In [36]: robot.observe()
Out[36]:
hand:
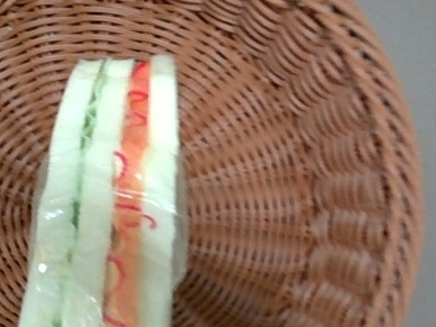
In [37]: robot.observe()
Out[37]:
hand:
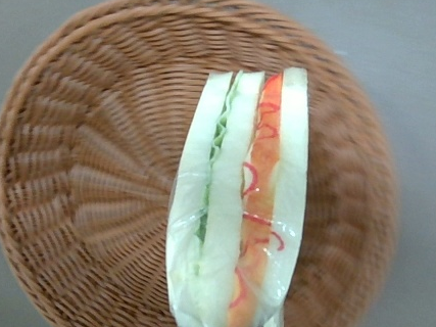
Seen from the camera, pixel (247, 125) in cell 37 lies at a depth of 0.161 m.
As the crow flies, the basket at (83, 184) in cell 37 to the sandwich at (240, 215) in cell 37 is 0.234 m.
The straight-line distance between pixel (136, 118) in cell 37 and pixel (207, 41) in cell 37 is 0.086 m.
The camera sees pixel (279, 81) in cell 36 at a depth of 0.260 m.
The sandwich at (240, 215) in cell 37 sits 0.141 m from the camera.
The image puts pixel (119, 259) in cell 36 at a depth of 0.166 m.
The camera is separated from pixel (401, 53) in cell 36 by 0.280 m.
